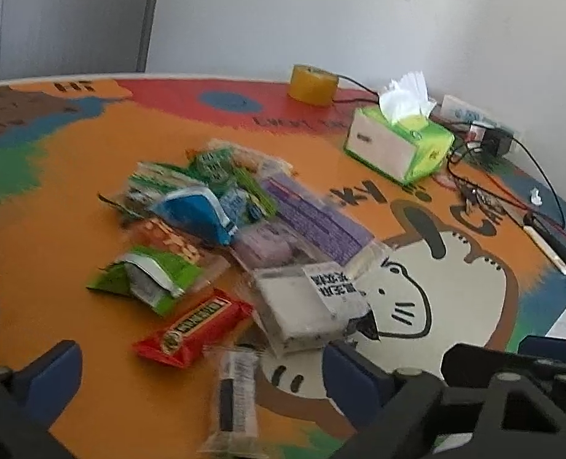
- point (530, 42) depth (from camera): 78.2 cm
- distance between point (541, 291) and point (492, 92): 59.7 cm
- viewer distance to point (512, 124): 85.5 cm
